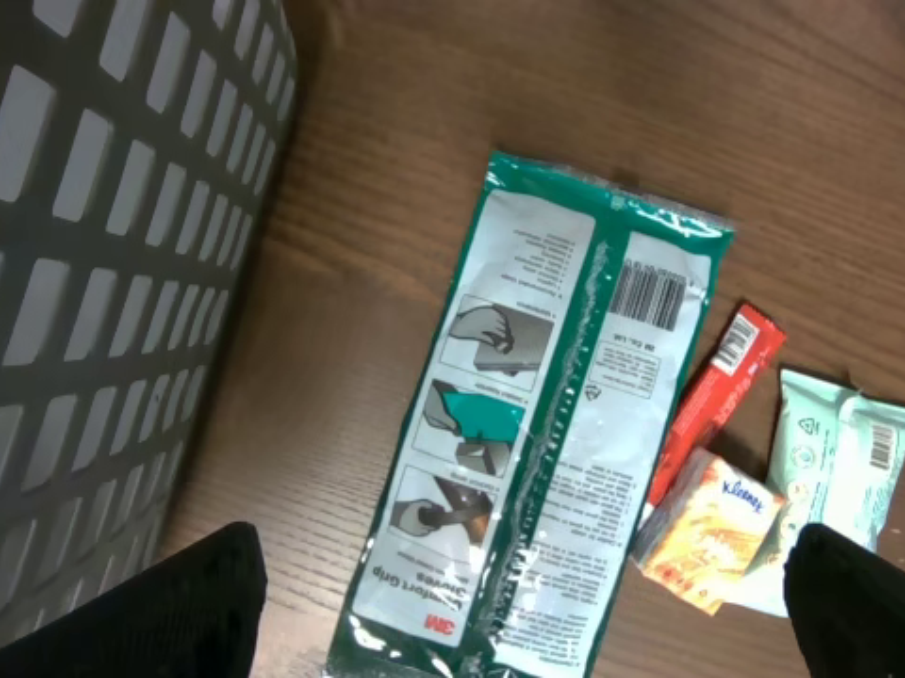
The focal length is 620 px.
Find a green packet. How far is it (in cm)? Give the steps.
Location: (483, 590)
Endpoints: (410, 410), (647, 486)
Span in the image = sqrt((647 - 410)**2 + (486 - 410)**2) = 249 px
Real span ~ 13.1 cm
Depth = focal length * real span / span in the image = 620 * 13.1 / 249 = 32.6 cm
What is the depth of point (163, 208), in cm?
18.9
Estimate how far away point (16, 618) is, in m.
0.177
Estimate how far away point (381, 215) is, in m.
0.336
